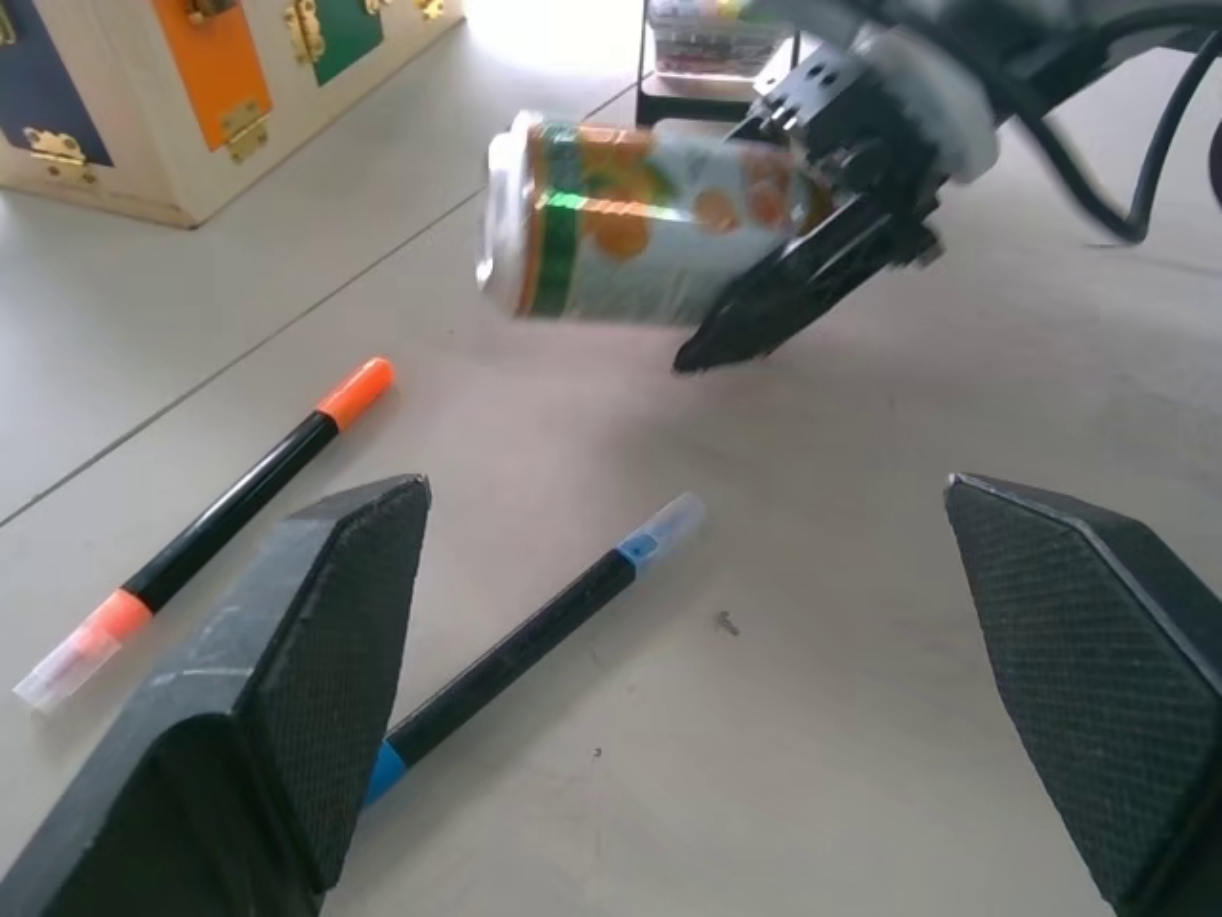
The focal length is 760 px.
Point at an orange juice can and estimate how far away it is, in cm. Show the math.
Position in the image: (613, 224)
Opposite edges: (485, 210), (785, 242)
Apparent size = sqrt((785 - 485)**2 + (242 - 210)**2) = 302 px
Physical size ~ 9.1 cm
Depth = focal length * physical size / apparent size = 760 * 9.1 / 302 = 22.9 cm
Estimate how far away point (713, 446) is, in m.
0.26
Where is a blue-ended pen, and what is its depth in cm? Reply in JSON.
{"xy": [440, 717], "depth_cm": 18.2}
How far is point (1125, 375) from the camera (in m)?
0.29
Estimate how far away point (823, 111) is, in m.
0.21
